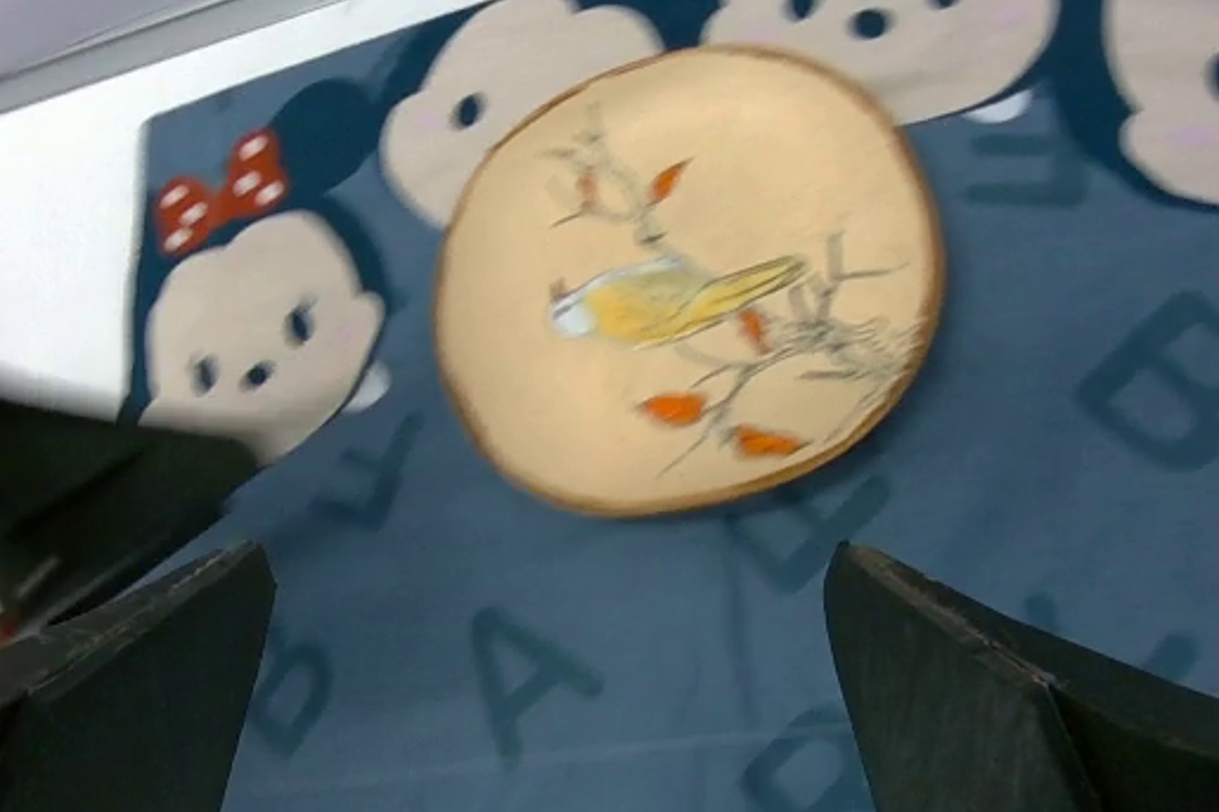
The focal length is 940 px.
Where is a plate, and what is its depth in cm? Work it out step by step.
Pixel: (687, 294)
Edges: (438, 363), (932, 198)
Apparent span = √((932 − 438)² + (363 − 198)²) = 521 px
Real span ≈ 19.9 cm
Depth = focal length × real span ÷ apparent span = 940 × 19.9 ÷ 521 = 35.9 cm
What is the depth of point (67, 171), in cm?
54.1
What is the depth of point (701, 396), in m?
0.360
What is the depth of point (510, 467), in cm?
36.3
